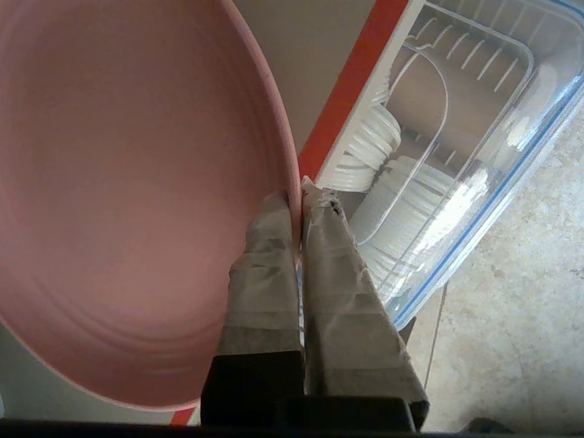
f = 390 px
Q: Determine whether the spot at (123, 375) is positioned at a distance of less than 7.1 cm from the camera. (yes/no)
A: No
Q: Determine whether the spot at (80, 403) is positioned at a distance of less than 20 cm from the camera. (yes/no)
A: No
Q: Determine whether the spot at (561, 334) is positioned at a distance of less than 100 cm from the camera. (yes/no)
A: Yes
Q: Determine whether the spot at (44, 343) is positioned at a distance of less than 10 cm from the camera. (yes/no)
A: No
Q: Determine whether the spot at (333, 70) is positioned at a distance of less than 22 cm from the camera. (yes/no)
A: Yes
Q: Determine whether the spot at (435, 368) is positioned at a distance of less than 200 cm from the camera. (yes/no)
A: Yes
